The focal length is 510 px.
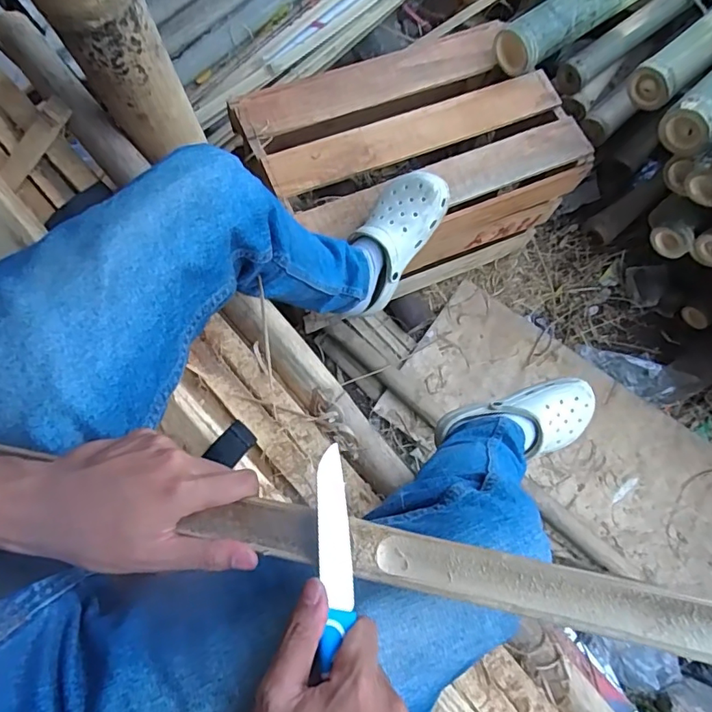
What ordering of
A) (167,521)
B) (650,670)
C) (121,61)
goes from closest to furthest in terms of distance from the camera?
(167,521), (121,61), (650,670)

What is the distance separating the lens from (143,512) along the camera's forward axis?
0.294m

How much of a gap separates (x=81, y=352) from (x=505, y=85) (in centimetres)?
95.4

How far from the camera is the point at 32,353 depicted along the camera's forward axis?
0.336m

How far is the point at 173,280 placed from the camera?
14.93 inches

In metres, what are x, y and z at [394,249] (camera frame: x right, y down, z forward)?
(0.058, -0.164, 0.785)

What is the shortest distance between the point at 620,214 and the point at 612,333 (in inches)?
12.16

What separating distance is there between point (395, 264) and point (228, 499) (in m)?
0.554

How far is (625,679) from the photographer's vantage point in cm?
107.7

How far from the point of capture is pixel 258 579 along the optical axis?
33.3 centimetres

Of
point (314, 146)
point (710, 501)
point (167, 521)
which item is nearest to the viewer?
point (167, 521)

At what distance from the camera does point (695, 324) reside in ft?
3.839

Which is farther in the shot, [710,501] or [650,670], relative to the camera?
[710,501]

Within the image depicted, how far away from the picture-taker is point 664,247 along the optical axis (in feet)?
3.285

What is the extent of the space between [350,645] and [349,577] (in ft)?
0.114

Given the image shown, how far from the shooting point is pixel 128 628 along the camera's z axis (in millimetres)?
316

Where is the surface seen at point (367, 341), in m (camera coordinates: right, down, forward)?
(0.027, -0.034, 1.206)

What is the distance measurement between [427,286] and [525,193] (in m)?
0.315

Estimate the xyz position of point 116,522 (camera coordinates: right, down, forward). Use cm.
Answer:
(-13.6, 9.5, 29.1)

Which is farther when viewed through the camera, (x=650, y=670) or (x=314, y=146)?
(x=650, y=670)

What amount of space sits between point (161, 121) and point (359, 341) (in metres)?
0.711

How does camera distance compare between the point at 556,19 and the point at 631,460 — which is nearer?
the point at 556,19

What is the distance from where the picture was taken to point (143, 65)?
47.0 centimetres
